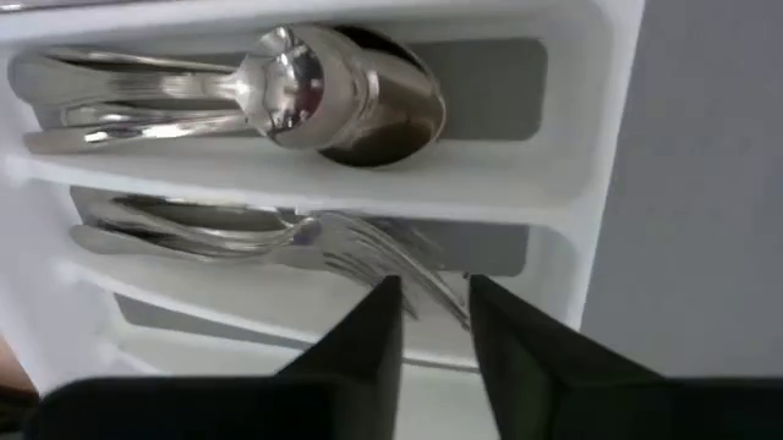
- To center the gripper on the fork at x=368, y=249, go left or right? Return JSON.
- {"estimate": "left"}
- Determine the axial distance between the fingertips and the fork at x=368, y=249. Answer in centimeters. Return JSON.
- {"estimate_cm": 4.5}
